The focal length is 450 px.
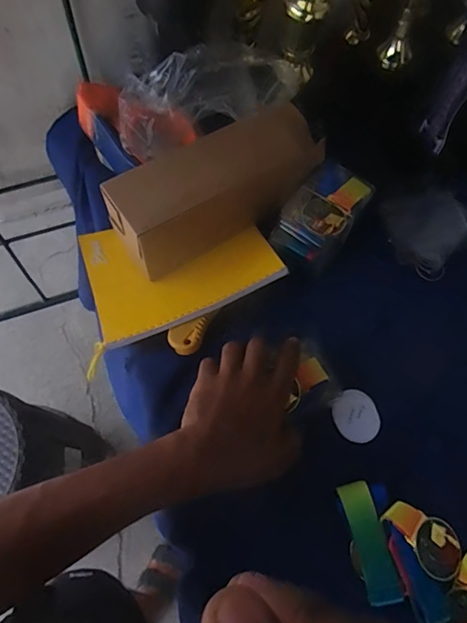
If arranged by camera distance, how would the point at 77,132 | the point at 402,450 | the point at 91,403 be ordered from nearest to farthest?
the point at 402,450 → the point at 77,132 → the point at 91,403

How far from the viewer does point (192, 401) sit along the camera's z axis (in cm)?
39.3

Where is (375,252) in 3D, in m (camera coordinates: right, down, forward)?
(0.164, -0.069, 0.520)

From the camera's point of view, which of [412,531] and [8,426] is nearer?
[412,531]

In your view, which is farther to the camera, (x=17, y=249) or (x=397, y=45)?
(x=17, y=249)

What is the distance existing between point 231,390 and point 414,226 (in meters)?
0.311

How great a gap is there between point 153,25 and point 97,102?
106 mm

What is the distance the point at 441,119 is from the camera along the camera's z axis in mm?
526

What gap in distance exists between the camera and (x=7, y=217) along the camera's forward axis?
0.784 meters

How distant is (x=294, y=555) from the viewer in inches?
15.40

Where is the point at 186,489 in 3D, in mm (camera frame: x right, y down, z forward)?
(-36, 137, 346)

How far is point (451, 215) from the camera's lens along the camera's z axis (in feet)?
1.764

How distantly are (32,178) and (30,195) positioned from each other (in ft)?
0.159

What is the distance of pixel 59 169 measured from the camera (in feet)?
1.970

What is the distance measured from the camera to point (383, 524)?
40.1cm

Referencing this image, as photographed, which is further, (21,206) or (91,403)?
(91,403)

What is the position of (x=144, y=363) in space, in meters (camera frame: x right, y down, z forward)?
(-0.092, 0.054, 0.468)

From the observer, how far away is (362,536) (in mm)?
401

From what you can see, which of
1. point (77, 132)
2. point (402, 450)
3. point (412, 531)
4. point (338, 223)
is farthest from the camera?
point (77, 132)

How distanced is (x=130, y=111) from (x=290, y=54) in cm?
20.3

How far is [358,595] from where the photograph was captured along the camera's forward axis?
0.382 meters

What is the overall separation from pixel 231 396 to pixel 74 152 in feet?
1.262

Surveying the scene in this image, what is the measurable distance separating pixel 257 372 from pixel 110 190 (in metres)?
0.233
